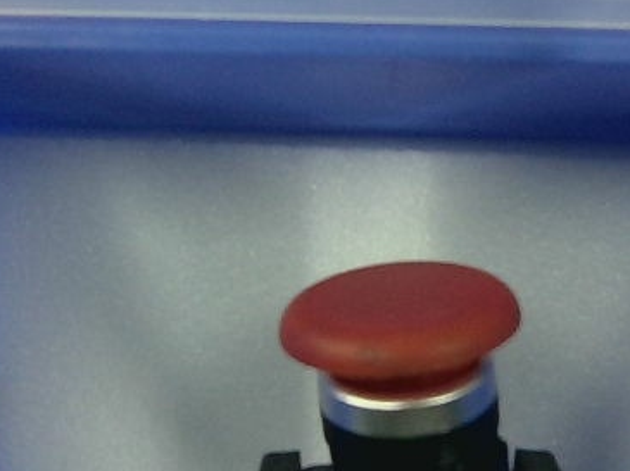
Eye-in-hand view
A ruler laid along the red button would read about 1.6 inches.
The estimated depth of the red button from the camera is 5.1 inches.
